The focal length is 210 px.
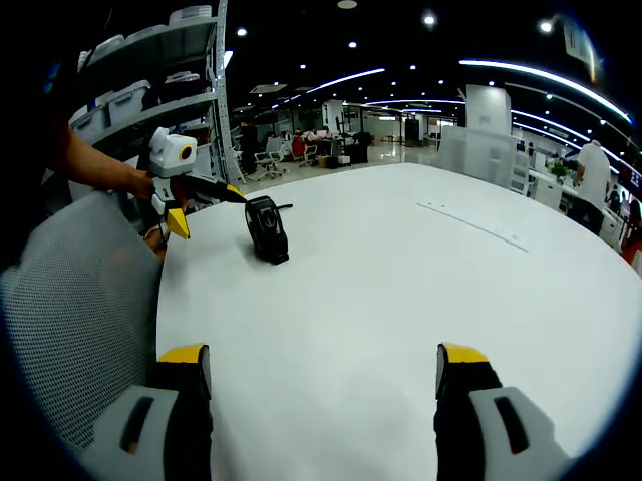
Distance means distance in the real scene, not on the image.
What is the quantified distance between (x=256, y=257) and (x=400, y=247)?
0.232 m

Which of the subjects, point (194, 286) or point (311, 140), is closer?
point (194, 286)

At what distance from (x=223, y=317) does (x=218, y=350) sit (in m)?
0.048

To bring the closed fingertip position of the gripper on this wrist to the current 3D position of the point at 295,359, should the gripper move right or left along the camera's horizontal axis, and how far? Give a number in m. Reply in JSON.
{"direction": "left", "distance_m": 0.032}

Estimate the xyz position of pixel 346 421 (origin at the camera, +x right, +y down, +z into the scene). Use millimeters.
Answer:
(16, 131, 121)

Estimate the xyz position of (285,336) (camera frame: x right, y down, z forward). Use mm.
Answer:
(-40, 88, 197)

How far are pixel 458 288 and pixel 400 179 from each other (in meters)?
0.574

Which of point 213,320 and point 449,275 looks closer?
point 213,320

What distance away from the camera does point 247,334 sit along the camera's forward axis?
0.200 m

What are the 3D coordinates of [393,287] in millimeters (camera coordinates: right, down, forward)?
(84, 48, 248)

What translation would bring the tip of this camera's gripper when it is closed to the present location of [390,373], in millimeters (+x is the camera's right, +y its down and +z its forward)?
(52, 46, 28)

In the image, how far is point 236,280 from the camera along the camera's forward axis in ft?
0.917

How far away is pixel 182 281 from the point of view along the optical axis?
0.923ft

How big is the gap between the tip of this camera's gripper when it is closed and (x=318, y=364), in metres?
0.061

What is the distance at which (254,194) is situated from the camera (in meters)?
0.652

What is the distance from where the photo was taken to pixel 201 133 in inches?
40.98

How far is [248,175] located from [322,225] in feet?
15.397

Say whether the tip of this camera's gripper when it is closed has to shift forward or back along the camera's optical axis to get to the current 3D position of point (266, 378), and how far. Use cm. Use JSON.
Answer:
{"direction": "forward", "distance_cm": 3.1}

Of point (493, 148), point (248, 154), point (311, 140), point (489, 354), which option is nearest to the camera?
point (489, 354)

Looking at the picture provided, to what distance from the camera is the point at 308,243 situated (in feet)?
1.166

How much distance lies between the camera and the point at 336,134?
505.8cm

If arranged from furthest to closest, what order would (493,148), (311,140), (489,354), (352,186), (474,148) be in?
(311,140) > (474,148) > (493,148) > (352,186) > (489,354)

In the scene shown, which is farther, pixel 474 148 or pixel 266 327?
pixel 474 148

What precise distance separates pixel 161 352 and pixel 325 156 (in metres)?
5.194

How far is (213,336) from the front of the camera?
195mm

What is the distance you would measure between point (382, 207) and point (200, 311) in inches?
16.54

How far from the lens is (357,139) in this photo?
5.016 metres
